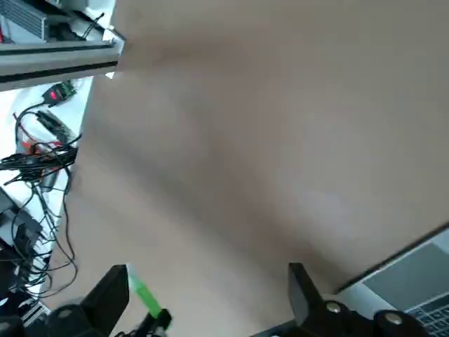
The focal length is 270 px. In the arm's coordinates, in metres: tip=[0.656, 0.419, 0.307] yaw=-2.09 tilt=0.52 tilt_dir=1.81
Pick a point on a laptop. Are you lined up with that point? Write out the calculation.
Laptop: pixel (409, 282)
Going straight down, the gripper lands at: (297, 122)
Gap right in the picture ~ 0.209 m
Gap up in the picture ~ -0.245 m
Picture right, in the arm's axes = (cos(yaw), sin(yaw)) = (cos(-2.09), sin(-2.09)) = (-0.496, -0.868)
Picture up, in the arm's axes = (-sin(yaw), cos(yaw)) = (0.868, -0.496)
Move = gap right * picture right + gap up * picture up = 0.209 * (-0.496, -0.868) + (-0.245) * (0.868, -0.496) = (-0.316, -0.060) m
Target = tip + move = (0.656, 0.419) + (-0.316, -0.060) = (0.340, 0.359) m
Length of the move = sqrt((-0.316)**2 + (-0.060)**2) = 0.322 m
Lined up (within 0.02 m)? 0.322 >= 0.02, so no
